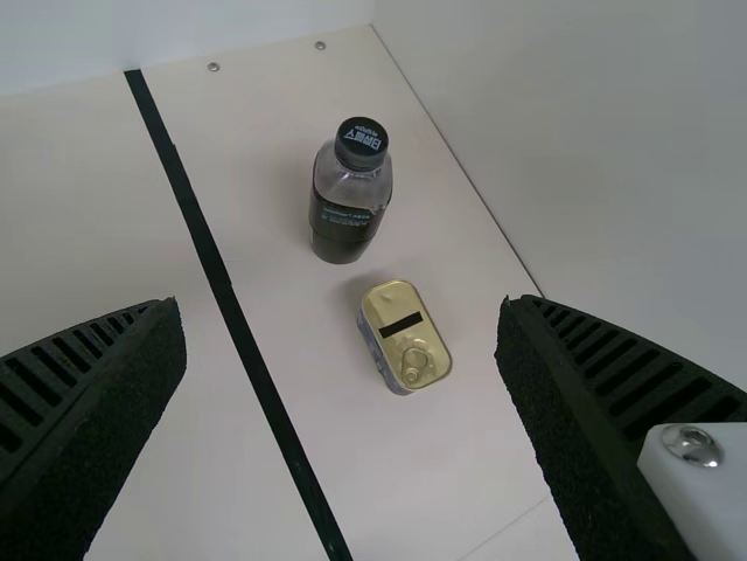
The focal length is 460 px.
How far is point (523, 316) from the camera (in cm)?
10.2
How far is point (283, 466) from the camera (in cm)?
39.4
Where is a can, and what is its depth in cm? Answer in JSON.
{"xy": [411, 355], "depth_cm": 40.8}
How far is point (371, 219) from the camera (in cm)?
39.1
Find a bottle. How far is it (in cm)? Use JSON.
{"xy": [351, 186], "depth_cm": 36.2}
